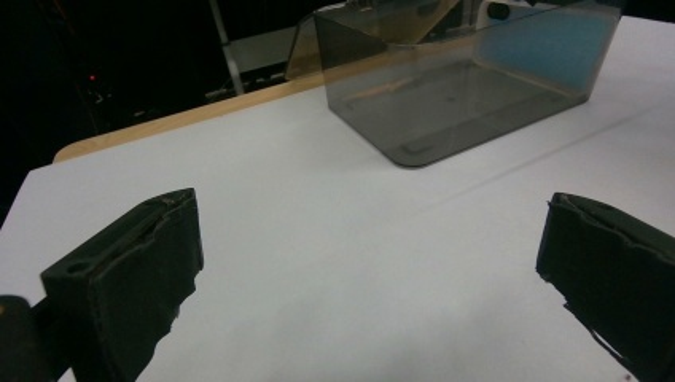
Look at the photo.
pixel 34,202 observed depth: 31.2 cm
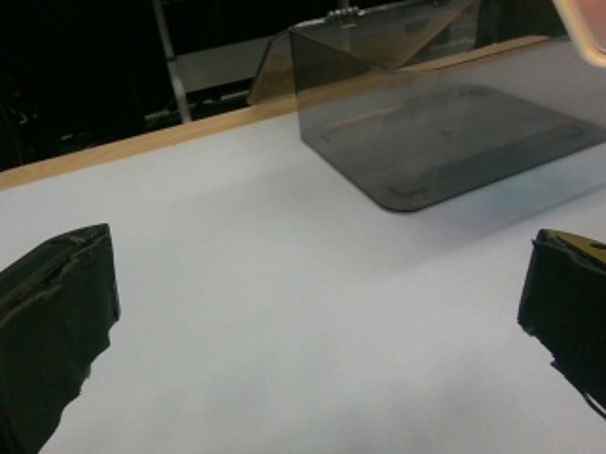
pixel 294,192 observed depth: 32.4 cm
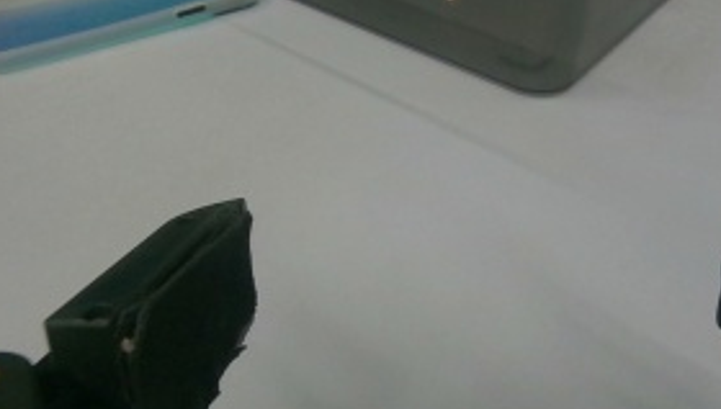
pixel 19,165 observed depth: 24.6 cm
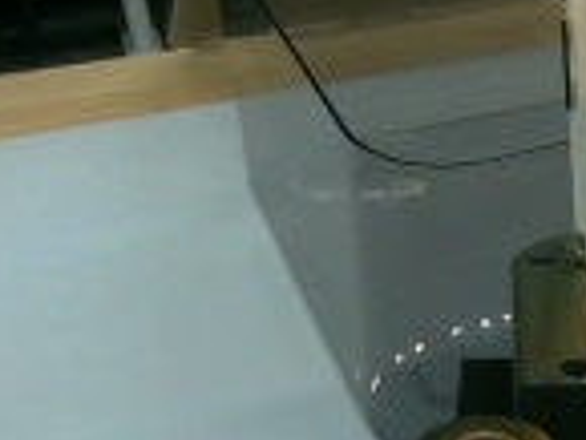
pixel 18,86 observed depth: 45.8 cm
